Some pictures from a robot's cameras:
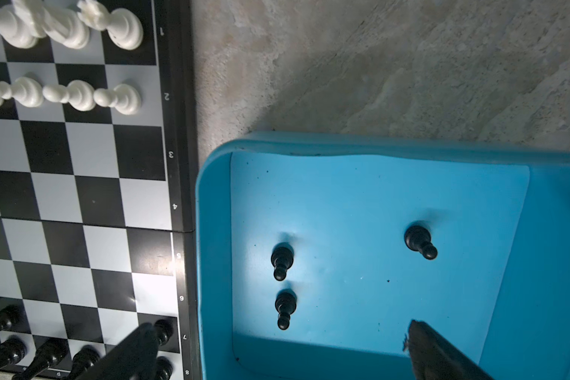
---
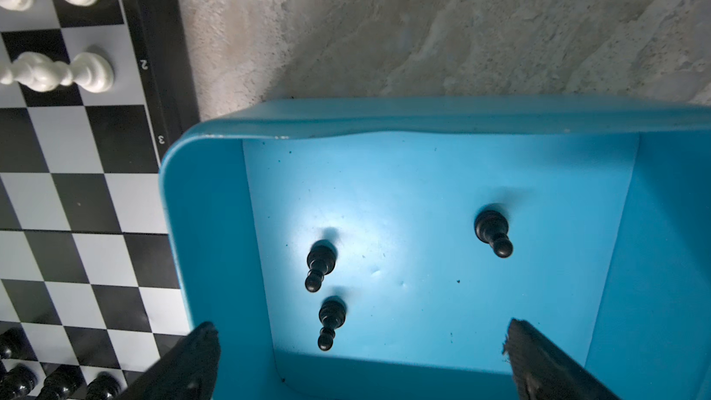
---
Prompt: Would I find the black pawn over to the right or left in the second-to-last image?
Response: right

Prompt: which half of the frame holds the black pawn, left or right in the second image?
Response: right

